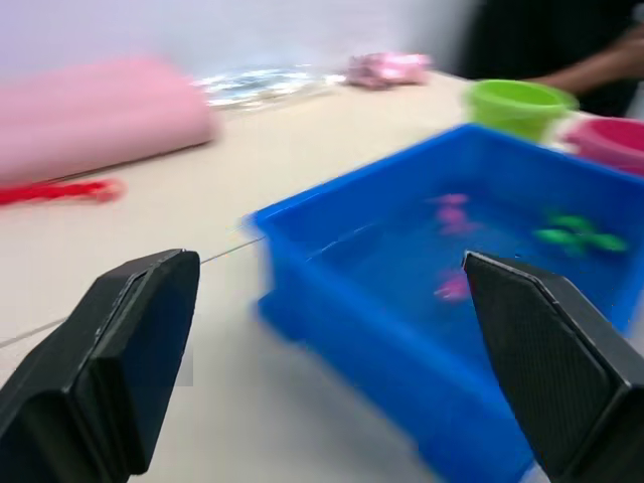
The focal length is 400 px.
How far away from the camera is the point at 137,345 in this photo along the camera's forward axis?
0.06 m

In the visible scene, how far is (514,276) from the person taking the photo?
0.08 metres

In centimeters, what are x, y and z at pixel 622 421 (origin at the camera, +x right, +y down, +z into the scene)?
(4.4, 2.6, 5.6)

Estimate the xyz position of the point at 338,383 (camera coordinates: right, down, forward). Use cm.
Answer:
(1.2, 8.6, 23.7)

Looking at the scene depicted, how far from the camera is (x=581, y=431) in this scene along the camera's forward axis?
6.1cm

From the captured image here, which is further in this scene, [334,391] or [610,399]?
[334,391]

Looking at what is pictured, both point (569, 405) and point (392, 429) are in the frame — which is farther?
point (392, 429)

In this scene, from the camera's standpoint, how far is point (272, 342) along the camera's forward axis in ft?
0.84

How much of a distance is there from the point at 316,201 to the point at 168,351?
206 millimetres

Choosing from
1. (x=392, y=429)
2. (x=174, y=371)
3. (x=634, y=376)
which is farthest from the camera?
(x=392, y=429)

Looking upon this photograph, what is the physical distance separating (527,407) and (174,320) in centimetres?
7.1

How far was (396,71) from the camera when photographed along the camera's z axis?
0.77m

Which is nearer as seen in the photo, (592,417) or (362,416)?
(592,417)

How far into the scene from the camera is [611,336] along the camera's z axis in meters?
0.06

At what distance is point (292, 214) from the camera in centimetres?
26.5

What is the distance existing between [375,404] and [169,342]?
6.91 inches

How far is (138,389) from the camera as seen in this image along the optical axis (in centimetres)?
6.4

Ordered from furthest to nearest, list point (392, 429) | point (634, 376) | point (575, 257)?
point (575, 257) > point (392, 429) > point (634, 376)

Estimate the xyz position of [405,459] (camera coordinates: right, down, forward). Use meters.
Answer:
(0.044, 0.111, 0.200)

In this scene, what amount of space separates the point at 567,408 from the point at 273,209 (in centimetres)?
21.0

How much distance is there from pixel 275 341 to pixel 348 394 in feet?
0.19

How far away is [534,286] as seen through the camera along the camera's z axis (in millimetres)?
71
